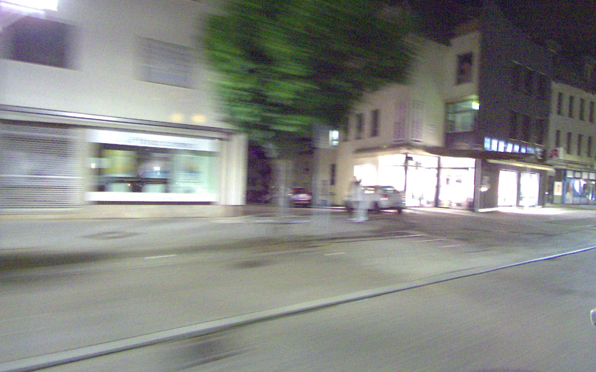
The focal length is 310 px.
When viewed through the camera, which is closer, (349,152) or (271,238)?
(271,238)

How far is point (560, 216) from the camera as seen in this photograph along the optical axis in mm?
15207

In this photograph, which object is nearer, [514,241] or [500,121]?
[514,241]

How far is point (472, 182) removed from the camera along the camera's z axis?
1789cm

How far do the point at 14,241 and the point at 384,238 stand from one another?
8.02 m

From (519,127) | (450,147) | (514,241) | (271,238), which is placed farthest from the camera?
(519,127)

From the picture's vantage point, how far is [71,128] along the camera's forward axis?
9.66 meters

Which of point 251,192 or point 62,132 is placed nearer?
point 62,132

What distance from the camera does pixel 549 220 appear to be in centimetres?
1345

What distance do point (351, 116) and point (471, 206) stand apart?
1436cm

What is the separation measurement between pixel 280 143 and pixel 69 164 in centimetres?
846

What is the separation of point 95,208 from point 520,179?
27.4 meters

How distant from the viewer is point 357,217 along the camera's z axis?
38.4 feet

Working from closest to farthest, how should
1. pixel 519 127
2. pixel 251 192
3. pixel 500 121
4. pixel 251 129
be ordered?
pixel 251 129
pixel 500 121
pixel 519 127
pixel 251 192

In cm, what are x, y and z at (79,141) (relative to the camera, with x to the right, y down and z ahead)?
(-668, -131, 968)

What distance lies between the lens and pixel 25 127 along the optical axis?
30.2ft

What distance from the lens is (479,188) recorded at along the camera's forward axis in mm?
18117

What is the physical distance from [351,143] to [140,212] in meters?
17.0

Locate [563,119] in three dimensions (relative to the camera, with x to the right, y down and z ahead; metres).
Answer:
(22.61, -5.44, 26.48)

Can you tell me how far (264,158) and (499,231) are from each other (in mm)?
46285

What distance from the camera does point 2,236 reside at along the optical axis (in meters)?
6.60

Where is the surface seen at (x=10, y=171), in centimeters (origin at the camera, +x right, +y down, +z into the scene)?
(-826, -41, 912)

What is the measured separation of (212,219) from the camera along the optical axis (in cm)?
1011
